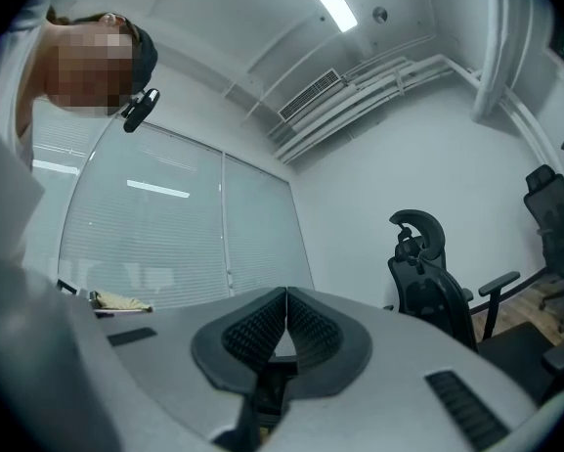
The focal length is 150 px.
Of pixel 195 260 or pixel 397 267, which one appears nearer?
pixel 195 260

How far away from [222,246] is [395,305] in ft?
6.129

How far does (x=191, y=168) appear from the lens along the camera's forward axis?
3.618 ft

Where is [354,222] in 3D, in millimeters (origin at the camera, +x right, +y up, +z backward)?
(903, 37, -1712)

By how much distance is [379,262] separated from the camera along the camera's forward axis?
1.456m

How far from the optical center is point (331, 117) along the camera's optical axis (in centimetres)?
166.8

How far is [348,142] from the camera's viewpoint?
1.919 meters

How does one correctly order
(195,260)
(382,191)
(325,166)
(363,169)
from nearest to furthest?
(195,260), (382,191), (363,169), (325,166)

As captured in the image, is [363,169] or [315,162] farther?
[315,162]

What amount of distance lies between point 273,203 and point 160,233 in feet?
4.008

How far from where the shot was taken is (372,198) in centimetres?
159.9

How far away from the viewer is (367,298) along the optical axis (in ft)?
4.851

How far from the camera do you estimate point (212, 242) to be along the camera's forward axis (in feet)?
3.485

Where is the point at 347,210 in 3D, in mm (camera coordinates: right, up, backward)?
(853, 194, -1799)

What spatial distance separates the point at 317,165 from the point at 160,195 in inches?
84.44

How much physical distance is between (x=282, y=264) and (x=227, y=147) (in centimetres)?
144.1

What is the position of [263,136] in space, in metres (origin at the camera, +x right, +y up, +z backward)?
(-0.317, 1.455, -2.156)

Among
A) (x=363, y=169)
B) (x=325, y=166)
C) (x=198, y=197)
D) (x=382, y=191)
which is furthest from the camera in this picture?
(x=325, y=166)

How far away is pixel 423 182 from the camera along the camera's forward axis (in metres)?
1.199

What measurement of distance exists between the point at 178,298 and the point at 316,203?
1951mm

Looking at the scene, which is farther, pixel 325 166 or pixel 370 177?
pixel 325 166

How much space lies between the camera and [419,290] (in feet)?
2.867

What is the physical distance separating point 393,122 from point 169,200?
271.4cm
